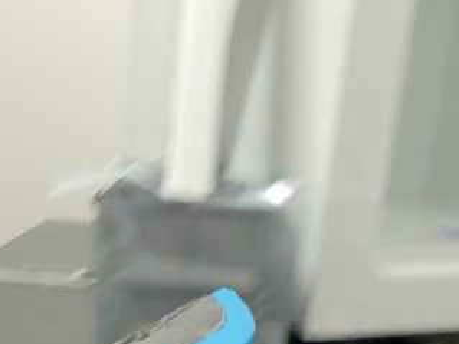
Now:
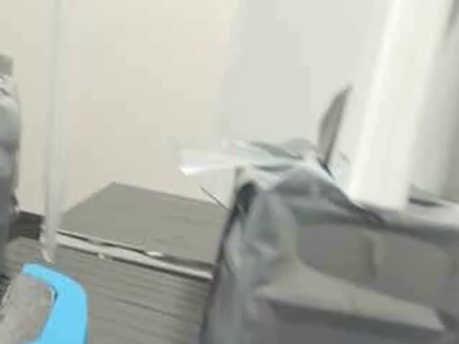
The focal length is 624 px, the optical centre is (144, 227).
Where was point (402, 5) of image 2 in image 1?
[183, 44]
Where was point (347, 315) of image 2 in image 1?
[183, 287]
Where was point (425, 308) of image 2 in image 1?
[240, 274]
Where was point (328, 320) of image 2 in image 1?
[169, 293]
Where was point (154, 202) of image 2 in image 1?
[81, 229]
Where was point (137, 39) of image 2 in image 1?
[61, 85]
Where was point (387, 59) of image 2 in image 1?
[179, 86]
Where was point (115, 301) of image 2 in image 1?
[32, 314]
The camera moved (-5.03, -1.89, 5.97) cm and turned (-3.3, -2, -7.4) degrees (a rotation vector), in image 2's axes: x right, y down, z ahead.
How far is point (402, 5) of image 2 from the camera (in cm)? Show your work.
In image 1: (183, 44)
Lens distortion: small
With the camera's turn undone = (183, 44) rotated by (3.3, 2, 7.4) degrees = (232, 12)
Parallax in x = 232 − 402 = -170 px
Pixels from centre = 232 − 144 = 88 px
Depth = (focal length × move right − pixels from centre × move ahead) / parallax = (624 × (-5.03) − 88 × 5.97) / (-170) = (-3138.72 − 525.36) / (-170) = -3664.08 / (-170) = 21.6 cm
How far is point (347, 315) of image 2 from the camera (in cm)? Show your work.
In image 1: (183, 287)
Lens distortion: small
With the camera's turn undone = (183, 287) rotated by (3.3, 2, 7.4) degrees = (199, 257)
Parallax in x = 199 − 347 = -148 px
Pixels from centre = 199 − 144 = 55 px
Depth = (focal length × move right − pixels from centre × move ahead) / parallax = (624 × (-5.03) − 55 × 5.97) / (-148) = (-3138.72 − 328.35) / (-148) = -3467.07 / (-148) = 23.4 cm
